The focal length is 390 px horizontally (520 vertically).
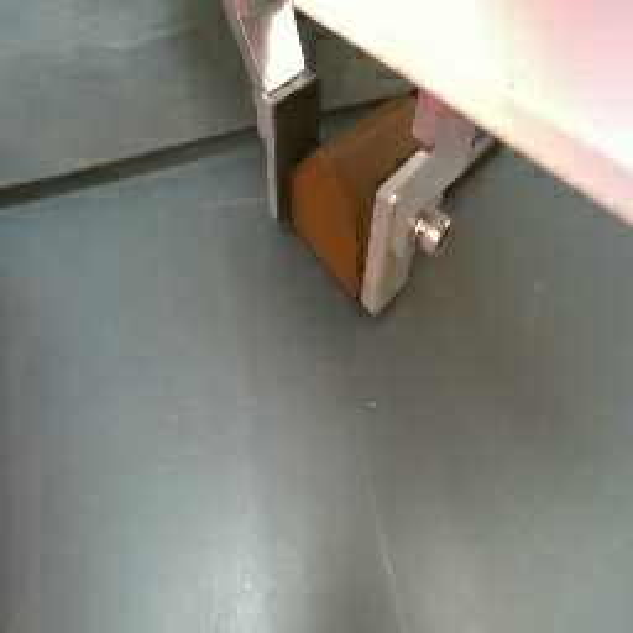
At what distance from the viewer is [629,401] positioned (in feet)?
0.40

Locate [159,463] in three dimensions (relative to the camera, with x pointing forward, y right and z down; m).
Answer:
(0.125, -0.049, 0.035)

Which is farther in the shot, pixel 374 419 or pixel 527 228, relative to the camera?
pixel 527 228

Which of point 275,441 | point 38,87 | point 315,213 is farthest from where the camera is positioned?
point 38,87

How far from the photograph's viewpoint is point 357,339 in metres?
0.14

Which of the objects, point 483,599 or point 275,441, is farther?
point 275,441

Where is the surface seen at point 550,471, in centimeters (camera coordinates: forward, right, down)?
(11.6, 7.3, 3.4)

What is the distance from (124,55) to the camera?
171 millimetres

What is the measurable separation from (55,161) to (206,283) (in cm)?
8.9

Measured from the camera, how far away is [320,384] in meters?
0.13

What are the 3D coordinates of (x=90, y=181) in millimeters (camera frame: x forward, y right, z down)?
(184, -105, -49)

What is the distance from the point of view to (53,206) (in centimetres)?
18.1

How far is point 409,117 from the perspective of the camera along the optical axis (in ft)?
0.48

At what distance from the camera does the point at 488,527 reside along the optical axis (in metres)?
0.11

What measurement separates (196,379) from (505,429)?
10.4 centimetres

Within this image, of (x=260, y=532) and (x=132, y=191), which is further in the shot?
(x=132, y=191)

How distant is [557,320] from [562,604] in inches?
2.76

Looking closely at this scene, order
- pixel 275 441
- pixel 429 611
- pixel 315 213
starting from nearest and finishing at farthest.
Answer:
pixel 429 611 < pixel 275 441 < pixel 315 213

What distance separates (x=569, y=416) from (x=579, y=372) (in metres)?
0.01

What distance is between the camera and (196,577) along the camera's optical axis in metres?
0.11

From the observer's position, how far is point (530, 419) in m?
0.12

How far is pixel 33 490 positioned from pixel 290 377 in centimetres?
8.8

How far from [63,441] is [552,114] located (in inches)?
5.96
